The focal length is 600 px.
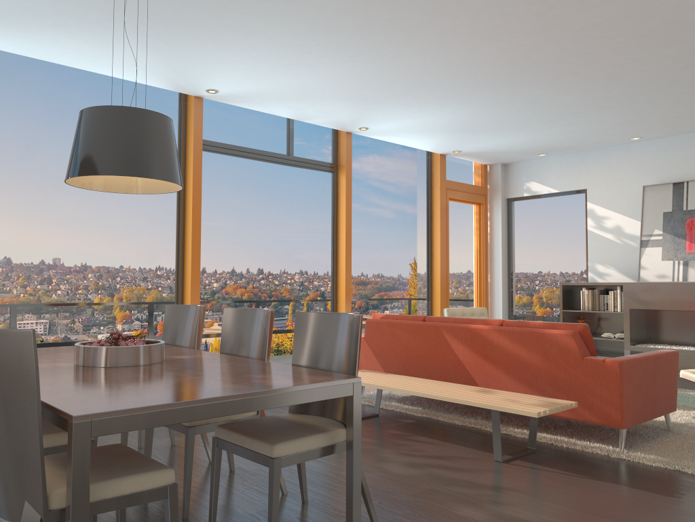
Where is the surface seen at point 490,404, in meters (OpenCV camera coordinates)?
(0.90, 0.94, 3.81)

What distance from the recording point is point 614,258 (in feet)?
28.5

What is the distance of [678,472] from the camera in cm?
357

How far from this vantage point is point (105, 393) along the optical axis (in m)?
2.15

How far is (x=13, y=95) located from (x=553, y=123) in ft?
19.7

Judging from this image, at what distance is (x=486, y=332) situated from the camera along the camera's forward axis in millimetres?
4524

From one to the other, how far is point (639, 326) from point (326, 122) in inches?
188

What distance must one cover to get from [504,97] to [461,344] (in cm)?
312

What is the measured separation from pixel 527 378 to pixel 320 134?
471cm

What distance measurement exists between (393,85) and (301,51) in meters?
1.26

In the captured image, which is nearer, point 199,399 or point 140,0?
point 199,399

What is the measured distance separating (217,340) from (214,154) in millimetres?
2120

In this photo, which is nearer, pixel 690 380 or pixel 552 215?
pixel 690 380

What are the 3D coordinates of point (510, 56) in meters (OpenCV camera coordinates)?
(1.45, -1.77, 5.38)

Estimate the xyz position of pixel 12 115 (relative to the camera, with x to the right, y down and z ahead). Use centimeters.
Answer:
(-306, -128, 550)

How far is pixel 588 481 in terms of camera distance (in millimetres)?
3404

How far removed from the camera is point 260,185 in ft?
23.9

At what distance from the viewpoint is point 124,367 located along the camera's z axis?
9.28 ft

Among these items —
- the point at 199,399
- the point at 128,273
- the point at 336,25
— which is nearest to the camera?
the point at 199,399

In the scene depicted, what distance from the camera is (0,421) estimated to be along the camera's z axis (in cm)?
178

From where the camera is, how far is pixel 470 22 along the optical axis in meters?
4.69

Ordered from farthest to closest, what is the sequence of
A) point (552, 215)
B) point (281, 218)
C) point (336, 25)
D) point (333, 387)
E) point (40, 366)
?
point (552, 215)
point (281, 218)
point (336, 25)
point (40, 366)
point (333, 387)
